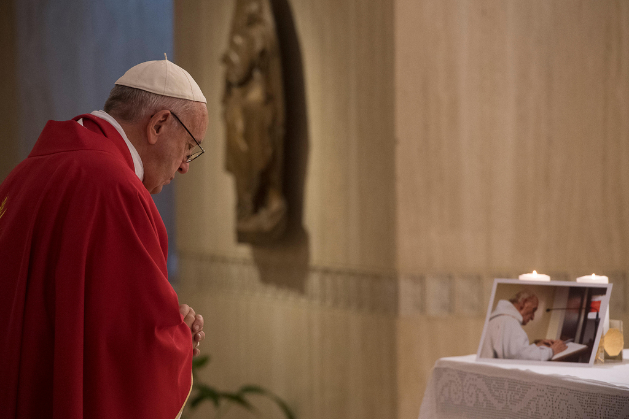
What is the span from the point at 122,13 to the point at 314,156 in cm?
435

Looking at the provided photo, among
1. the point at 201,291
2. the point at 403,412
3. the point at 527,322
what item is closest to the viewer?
the point at 527,322

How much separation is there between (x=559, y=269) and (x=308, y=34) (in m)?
2.58

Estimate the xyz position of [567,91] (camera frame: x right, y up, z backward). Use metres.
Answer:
(1.56, 0.73, -8.66)

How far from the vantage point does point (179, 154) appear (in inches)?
184

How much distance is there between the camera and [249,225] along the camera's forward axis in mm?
10258

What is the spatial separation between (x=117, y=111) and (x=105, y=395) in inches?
40.7

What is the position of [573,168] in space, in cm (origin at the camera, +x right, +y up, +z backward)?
(160, 25, -867)

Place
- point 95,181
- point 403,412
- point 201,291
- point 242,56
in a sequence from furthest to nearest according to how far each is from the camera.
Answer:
point 201,291 → point 242,56 → point 403,412 → point 95,181

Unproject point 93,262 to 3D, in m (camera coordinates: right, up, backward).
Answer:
(-0.63, -0.15, -3.97)

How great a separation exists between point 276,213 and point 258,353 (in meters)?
1.51

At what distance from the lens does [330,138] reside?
952 cm

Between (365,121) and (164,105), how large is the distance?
14.2ft

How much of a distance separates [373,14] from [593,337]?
13.3 feet

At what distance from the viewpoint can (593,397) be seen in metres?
4.46

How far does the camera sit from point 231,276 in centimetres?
1145

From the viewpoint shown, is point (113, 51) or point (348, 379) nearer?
point (348, 379)

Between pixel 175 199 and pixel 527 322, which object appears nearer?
pixel 527 322

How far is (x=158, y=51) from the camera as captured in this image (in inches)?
526

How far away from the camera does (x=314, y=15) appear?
977cm

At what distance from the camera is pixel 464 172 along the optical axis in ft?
27.6

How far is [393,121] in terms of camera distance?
8.27m

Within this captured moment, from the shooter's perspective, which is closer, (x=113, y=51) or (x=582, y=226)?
(x=582, y=226)
